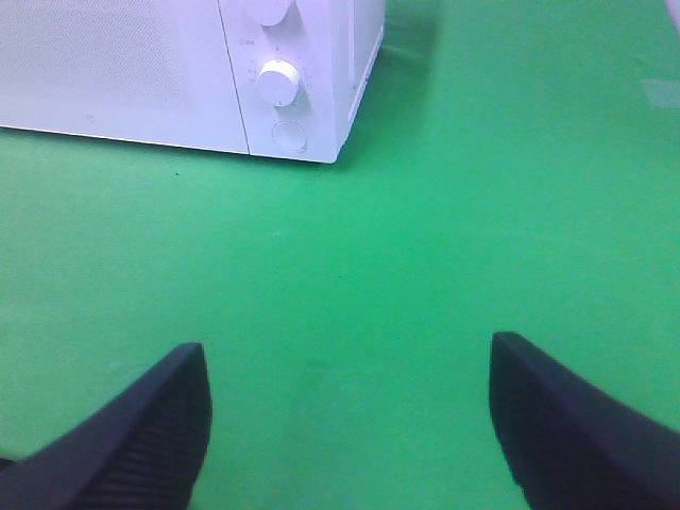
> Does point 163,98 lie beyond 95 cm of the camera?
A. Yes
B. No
B
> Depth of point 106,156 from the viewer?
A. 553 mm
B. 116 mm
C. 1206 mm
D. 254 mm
A
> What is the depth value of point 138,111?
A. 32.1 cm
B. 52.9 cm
B
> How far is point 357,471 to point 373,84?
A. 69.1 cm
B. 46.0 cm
B
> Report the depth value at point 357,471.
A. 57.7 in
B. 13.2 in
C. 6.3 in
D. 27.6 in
B
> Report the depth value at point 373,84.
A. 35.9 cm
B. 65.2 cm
B
